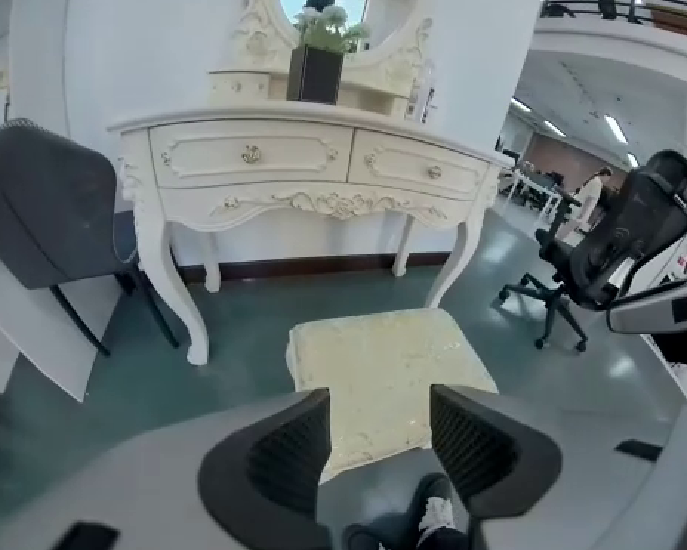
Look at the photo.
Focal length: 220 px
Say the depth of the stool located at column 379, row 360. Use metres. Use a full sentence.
Looking through the camera, the stool located at column 379, row 360 is about 0.396 m away.

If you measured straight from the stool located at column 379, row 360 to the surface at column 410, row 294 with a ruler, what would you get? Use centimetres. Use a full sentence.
The segment joining the stool located at column 379, row 360 and the surface at column 410, row 294 has a length of 81.8 cm.

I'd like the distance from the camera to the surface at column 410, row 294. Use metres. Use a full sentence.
The depth of the surface at column 410, row 294 is 1.157 m.

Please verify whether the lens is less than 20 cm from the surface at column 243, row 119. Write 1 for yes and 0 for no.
0

